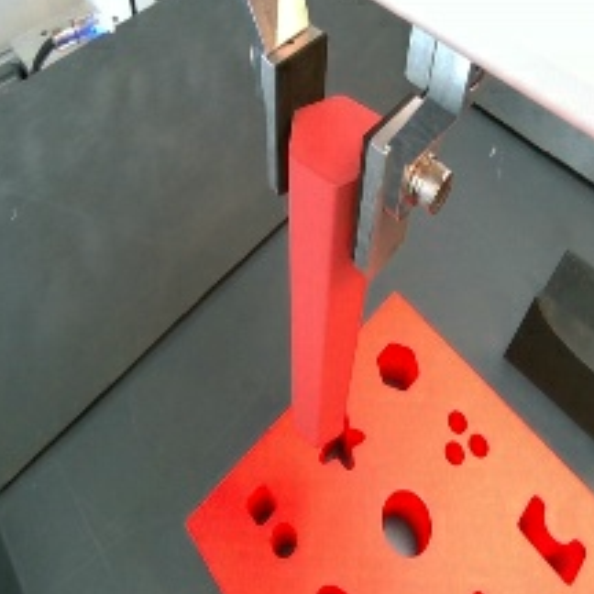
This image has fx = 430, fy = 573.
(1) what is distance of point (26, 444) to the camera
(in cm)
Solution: 37.0 cm or so.
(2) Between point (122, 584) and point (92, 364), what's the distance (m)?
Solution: About 0.145 m apart.
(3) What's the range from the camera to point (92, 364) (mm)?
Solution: Roughly 395 mm from the viewpoint.
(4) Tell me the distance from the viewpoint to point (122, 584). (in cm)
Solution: 33.5 cm from the camera.
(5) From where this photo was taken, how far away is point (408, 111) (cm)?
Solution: It's about 12.0 cm away.
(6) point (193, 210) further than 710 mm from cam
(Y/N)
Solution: N
